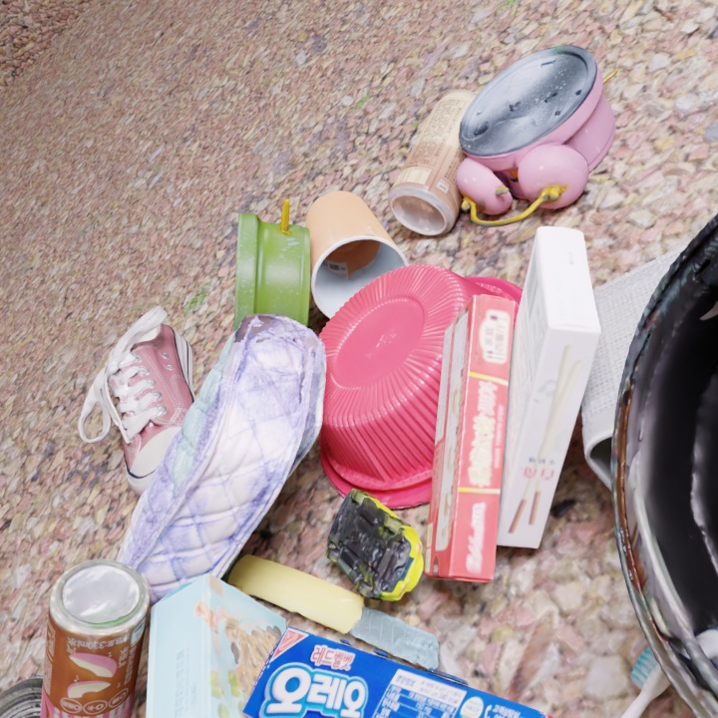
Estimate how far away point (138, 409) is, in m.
0.756
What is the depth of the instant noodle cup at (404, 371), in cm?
62.9
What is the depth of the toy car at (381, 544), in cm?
56.4
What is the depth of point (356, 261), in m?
0.718
